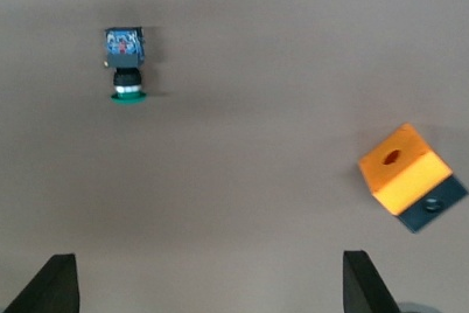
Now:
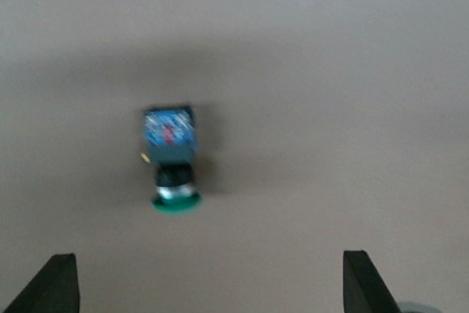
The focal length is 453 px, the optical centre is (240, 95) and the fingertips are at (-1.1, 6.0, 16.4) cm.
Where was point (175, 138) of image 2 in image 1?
[126, 49]
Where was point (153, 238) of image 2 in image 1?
[111, 124]
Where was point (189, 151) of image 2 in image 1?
[137, 59]
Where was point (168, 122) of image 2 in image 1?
[122, 38]
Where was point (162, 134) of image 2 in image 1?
[117, 46]
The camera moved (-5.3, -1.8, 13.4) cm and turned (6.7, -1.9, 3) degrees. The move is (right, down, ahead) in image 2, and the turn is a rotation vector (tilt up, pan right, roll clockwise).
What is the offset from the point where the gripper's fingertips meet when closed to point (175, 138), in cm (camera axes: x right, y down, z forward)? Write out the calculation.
In image 1: (126, 49)
Lens distortion: small
With the camera's turn undone = (126, 49) rotated by (-6.7, 1.9, -3) degrees = (141, 108)
Parallax in x = 141 − 175 = -34 px
Pixels from centre = 141 − 240 = -99 px
Depth = (focal length × move right − pixels from centre × move ahead) ÷ parallax = (453 × (-5.3) − (-99) × 13.4) ÷ (-34) = (-2400.9 − (-1326.6)) ÷ (-34) = -1074.3 ÷ (-34) = 31.6 cm
Right of the camera = (x − centre x) × depth ÷ focal length = (175 − 240) × 31.6 ÷ 453 = -4.5 cm
Down from the camera = (y − centre y) × depth ÷ focal length = (138 − 95) × 31.6 ÷ 453 = 3.0 cm
Offset = (right, down, depth) − fingertips = (-4.5, 3.0, 31.6) − (-1.1, 6.0, 16.4) = (-3.4, -3.0, 15.2) cm
Between the fingers? no
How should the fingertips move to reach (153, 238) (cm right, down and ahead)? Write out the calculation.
In image 1: (111, 124)
Lens distortion: small
With the camera's turn undone = (111, 124) rotated by (-6.7, 1.9, -3) degrees = (128, 184)
Parallax in y = 184 − 238 = -54 px
Pixels from centre = 184 − 95 = 89 px
Depth = (focal length × move down − pixels from centre × move ahead) ÷ parallax = (453 × (-1.8) − 89 × 13.4) ÷ (-54) = (-815.4 − 1192.6) ÷ (-54) = -2008 ÷ (-54) = 37.2 cm
Right of the camera ≈ -7.2 cm
Down from the camera ≈ 11.9 cm
Offset = (right, down, depth) − fingertips = (-7.2, 11.9, 37.2) − (-1.1, 6.0, 16.4) = (-6.1, 5.9, 20.8) cm
Between the fingers? no
